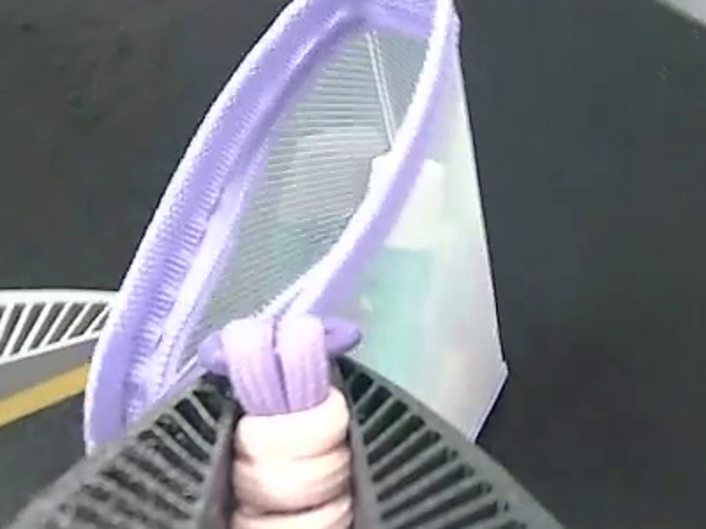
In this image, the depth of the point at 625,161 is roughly 0.40 m.
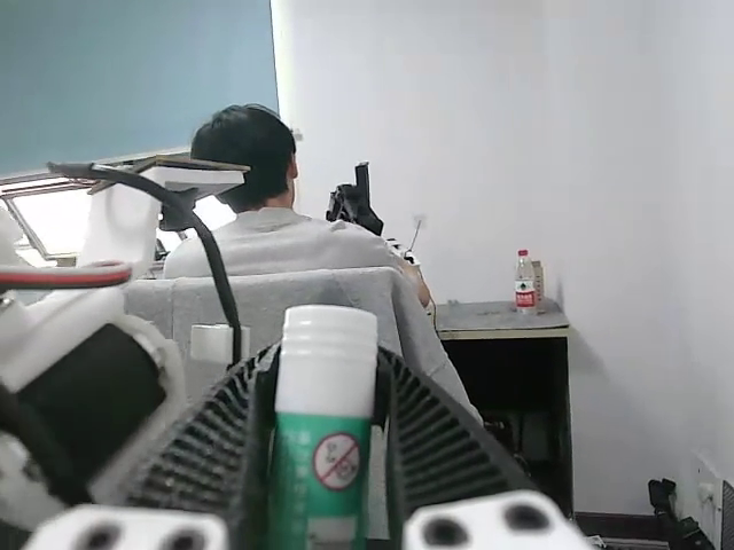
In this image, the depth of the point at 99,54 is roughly 2.19 m.
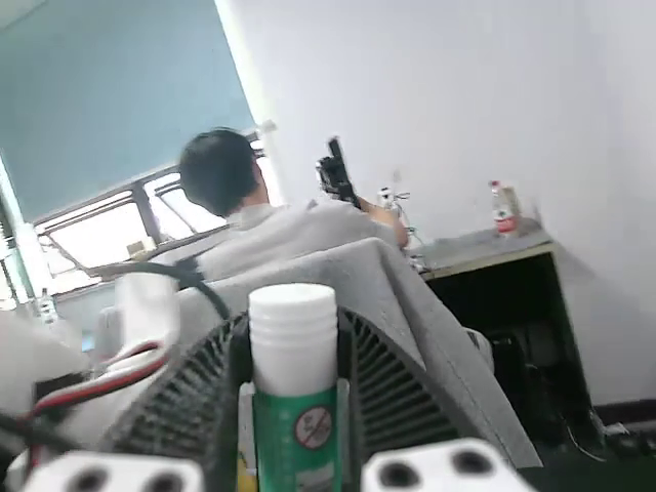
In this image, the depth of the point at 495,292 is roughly 1.64 m.
